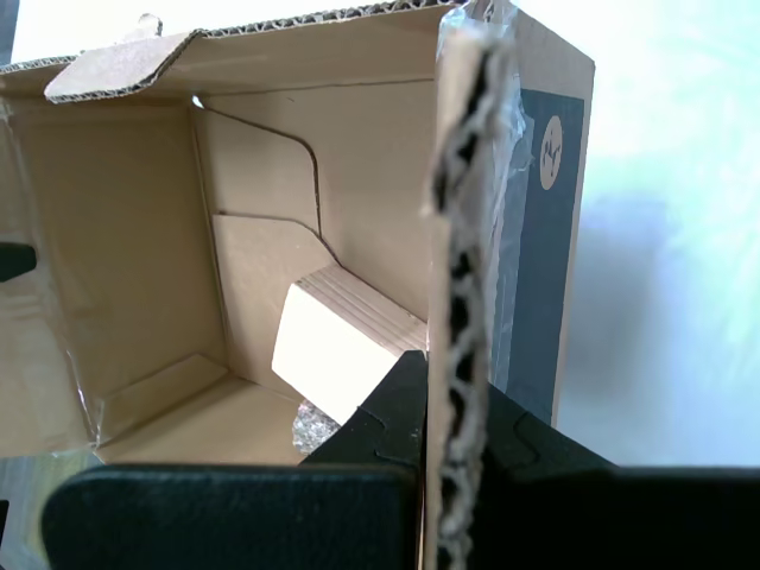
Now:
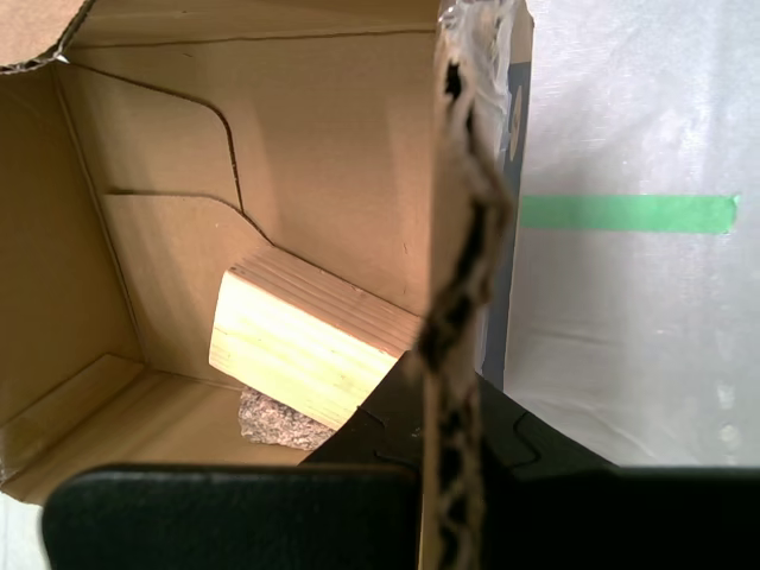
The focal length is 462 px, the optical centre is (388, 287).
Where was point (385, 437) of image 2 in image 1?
on the gripper
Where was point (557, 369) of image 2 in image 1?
hidden
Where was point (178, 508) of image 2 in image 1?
on the gripper
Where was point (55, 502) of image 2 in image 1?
on the gripper
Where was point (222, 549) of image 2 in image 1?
on the gripper
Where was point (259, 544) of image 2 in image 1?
on the gripper
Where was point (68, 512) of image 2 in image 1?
on the gripper
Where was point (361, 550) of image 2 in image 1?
on the gripper
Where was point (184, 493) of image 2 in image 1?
on the gripper
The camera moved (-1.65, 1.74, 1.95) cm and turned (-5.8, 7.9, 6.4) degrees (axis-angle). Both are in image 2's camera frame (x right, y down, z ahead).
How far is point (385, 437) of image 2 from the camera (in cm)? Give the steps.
Match in image 1: it moves with the camera, so can't triangulate
Depth by eye ≈ 6.5 cm
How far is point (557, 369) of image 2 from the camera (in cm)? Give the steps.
Match in image 1: hidden, so can't triangulate
Depth by eye ≈ 24.3 cm
